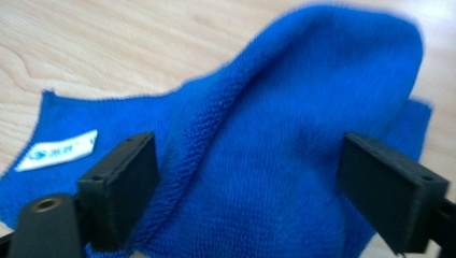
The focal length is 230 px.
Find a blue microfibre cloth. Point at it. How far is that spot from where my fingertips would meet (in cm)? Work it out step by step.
Where the fingertips would meet: at (246, 142), depth ≈ 11.2 cm
Blue microfibre cloth: at (328, 62), depth ≈ 12.2 cm
Ahead = object depth - fingertip depth = 12.2 - 11.2 = 1.0 cm
Right of the fingertips ≈ 4.4 cm
Down from the fingertips ≈ -4.1 cm
Distance = √(ahead² + right² + down²) = √(1.0² + 4.4² + (-4.1)²) = 6.1 cm
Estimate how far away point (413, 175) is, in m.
0.063
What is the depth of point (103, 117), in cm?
14.7
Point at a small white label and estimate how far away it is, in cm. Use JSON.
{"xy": [47, 154], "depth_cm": 13.5}
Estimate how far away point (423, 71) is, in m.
0.170
